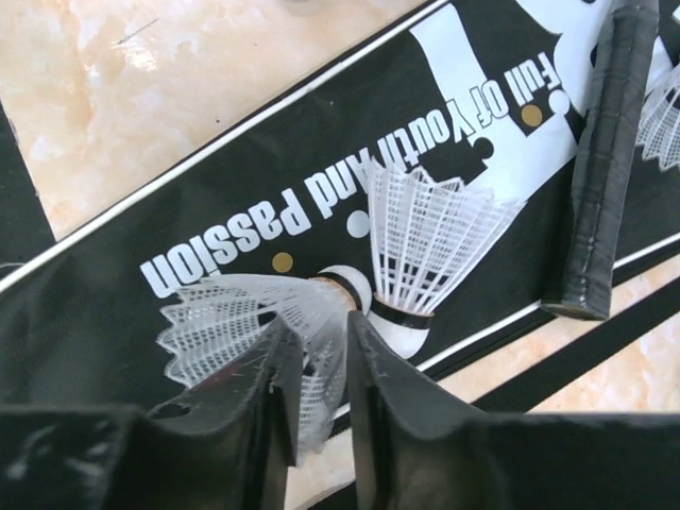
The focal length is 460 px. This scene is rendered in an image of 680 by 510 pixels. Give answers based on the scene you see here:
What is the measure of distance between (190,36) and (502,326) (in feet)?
0.64

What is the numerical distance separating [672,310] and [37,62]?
1.148 ft

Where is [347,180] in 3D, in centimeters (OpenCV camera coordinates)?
(0.3, -3.2, 20.0)

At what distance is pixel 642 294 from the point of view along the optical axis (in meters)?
0.27

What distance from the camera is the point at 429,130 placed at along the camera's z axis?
0.713 ft

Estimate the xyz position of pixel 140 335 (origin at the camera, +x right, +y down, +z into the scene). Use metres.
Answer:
(-0.075, 0.030, 0.171)

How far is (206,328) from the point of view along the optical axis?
178mm

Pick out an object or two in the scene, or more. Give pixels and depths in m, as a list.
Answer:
- shuttlecock (217, 319): 0.179 m
- black racket bag (43, 340): 0.160 m

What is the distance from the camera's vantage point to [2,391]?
154 millimetres

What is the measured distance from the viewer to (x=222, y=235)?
18.2 centimetres

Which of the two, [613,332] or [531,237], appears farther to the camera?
[613,332]

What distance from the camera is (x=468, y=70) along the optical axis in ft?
0.74

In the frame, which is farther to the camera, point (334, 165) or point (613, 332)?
point (613, 332)

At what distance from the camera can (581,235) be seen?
217mm

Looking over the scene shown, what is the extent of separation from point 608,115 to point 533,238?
0.233ft

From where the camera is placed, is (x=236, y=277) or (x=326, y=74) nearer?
(x=236, y=277)

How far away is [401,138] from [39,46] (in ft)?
0.51

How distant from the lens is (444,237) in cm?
16.7
